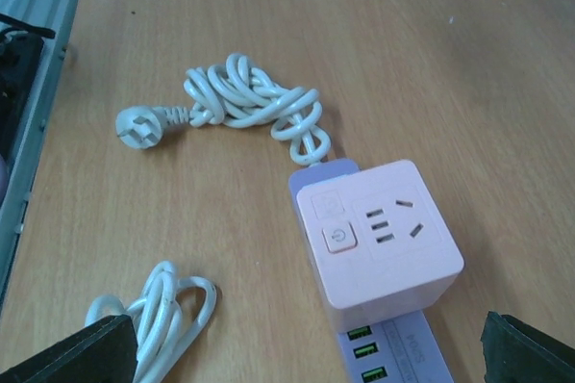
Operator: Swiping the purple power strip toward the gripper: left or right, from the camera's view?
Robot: Left.
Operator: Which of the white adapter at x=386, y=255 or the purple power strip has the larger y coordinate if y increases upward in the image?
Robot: The white adapter.
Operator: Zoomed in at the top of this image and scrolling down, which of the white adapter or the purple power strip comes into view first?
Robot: The white adapter.
